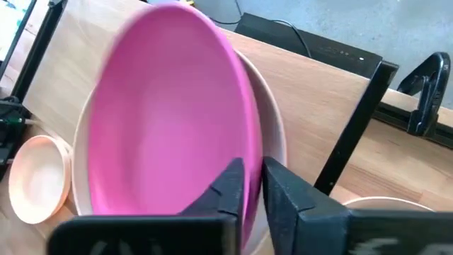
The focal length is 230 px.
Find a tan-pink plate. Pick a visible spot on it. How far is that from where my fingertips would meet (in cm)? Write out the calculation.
Where the fingertips would meet: at (252, 167), depth ≈ 10.9 cm
Tan-pink plate: at (39, 174), depth ≈ 52.0 cm
Ahead = object depth - fingertip depth = 52.0 - 10.9 = 41.1 cm
Right of the fingertips ≈ -44.8 cm
Down from the fingertips ≈ 8.8 cm
Total distance = √(ahead² + right² + down²) = √(41.1² + (-44.8)² + 8.8²) = 61.4 cm
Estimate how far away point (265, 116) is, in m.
0.160
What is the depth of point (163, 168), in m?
0.167
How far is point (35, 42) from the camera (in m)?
0.551
